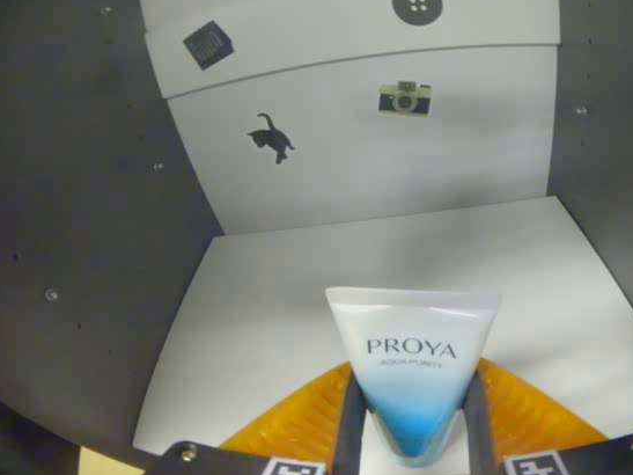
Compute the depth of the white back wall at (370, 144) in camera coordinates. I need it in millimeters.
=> Roughly 315 mm from the viewpoint.
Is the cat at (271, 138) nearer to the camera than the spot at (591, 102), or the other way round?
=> The spot at (591, 102) is nearer the lens.
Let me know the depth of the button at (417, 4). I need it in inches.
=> Roughly 9.1 in from the viewpoint.
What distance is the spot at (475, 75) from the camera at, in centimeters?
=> The spot at (475, 75) sits about 26.1 cm away.
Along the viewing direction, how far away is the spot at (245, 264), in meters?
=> I'd say 0.337 m.
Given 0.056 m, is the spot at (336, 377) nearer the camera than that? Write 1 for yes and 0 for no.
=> 0
